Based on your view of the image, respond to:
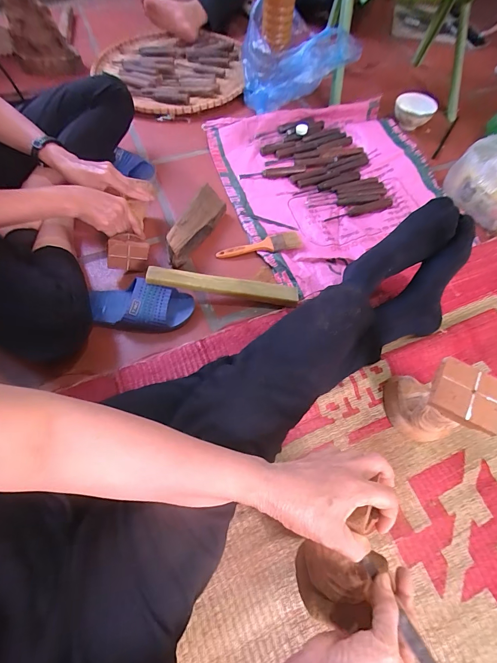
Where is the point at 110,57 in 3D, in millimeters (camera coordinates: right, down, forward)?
(-387, -766, 935)

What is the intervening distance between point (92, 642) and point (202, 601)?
187 mm

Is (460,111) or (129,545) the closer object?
(129,545)

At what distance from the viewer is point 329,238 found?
71.9cm

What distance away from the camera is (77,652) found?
11.04 inches

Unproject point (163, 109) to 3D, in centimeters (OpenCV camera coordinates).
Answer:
(-22.2, -58.2, 87.5)

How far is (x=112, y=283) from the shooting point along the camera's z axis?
67.2cm

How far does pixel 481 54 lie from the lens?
3.598ft

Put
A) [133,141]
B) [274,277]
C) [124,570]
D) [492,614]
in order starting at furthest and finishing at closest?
1. [133,141]
2. [274,277]
3. [492,614]
4. [124,570]

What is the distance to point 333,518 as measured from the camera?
293mm

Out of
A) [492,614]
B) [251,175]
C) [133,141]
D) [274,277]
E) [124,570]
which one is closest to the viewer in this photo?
[124,570]

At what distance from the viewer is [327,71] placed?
840 mm

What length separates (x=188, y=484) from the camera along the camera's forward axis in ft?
0.960

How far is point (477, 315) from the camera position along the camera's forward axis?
2.044ft

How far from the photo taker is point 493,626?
0.427 meters

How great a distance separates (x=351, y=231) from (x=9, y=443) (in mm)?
697

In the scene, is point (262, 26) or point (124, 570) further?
point (262, 26)

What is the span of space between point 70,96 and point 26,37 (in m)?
0.302

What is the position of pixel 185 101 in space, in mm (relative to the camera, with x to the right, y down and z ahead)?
(-171, -619, 900)

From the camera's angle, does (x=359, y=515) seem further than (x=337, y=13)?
No

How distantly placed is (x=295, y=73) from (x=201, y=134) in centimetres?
27.5

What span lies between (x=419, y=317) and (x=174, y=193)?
2.337 feet

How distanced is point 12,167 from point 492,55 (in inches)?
57.96
